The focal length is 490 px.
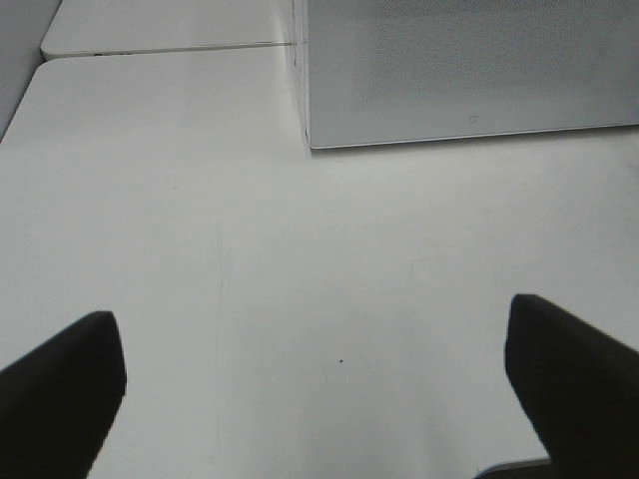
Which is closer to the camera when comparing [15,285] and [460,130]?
[15,285]

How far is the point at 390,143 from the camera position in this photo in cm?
55.3

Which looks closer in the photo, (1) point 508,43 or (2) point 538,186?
(1) point 508,43

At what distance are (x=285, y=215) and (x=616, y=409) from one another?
413 millimetres

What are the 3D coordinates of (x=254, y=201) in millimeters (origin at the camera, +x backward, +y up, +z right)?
(-497, 17, -64)

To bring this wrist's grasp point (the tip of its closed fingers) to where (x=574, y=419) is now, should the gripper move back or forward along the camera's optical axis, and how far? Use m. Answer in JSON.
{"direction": "back", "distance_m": 0.025}

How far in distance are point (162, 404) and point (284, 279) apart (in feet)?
0.452

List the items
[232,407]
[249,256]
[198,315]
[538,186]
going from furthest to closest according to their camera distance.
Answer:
1. [538,186]
2. [249,256]
3. [198,315]
4. [232,407]

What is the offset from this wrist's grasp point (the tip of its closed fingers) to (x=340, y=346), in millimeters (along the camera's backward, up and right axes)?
(-273, -71, 19)

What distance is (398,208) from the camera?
1.609ft

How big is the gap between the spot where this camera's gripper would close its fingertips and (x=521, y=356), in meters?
0.048

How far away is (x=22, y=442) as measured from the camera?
0.270 feet

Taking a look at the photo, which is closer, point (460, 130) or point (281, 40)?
point (460, 130)

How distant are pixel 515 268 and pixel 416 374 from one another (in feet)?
0.461

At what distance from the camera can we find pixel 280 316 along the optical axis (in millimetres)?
411

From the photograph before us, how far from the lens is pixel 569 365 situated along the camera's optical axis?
96mm

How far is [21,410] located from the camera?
0.271 ft

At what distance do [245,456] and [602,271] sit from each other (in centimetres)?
33.8

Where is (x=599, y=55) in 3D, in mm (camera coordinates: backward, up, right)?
(-474, 155, 268)

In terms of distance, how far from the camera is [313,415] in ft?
1.177

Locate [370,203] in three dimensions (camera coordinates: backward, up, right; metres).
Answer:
(-0.495, 0.015, 0.054)

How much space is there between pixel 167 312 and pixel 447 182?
0.995 ft

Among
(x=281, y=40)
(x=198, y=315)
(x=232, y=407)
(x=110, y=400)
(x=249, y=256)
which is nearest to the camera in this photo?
(x=110, y=400)

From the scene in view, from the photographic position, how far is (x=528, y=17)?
43.5 centimetres

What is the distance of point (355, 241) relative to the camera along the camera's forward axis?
1.519 feet

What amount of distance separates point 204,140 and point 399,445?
37.6 centimetres

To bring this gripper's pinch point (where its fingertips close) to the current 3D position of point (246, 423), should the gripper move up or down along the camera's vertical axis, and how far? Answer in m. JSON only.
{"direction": "down", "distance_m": 0.116}
